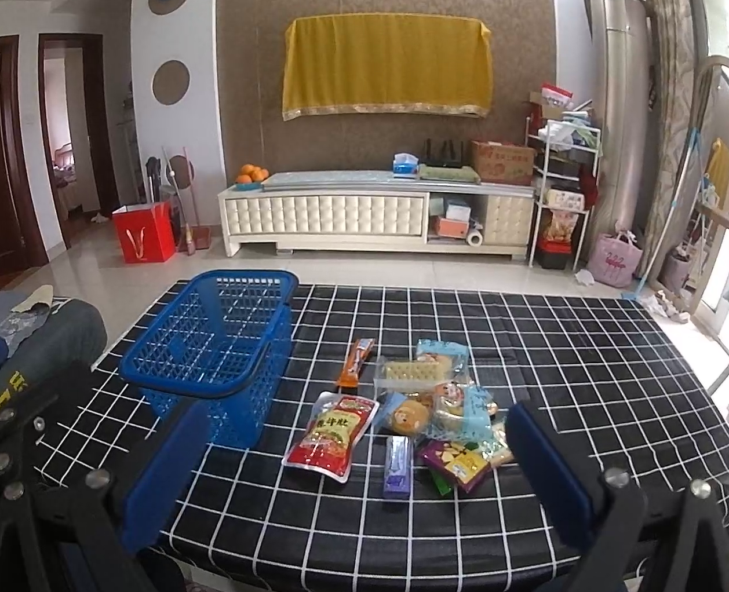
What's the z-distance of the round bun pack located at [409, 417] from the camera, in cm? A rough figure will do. 41 centimetres
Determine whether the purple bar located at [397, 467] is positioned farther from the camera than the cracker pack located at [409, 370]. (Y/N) N
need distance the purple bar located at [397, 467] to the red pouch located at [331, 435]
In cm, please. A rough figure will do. 9 centimetres
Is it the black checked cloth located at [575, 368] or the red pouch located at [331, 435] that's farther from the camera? the black checked cloth
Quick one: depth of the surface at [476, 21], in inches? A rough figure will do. 57 inches
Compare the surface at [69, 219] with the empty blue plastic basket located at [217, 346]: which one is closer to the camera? the empty blue plastic basket located at [217, 346]
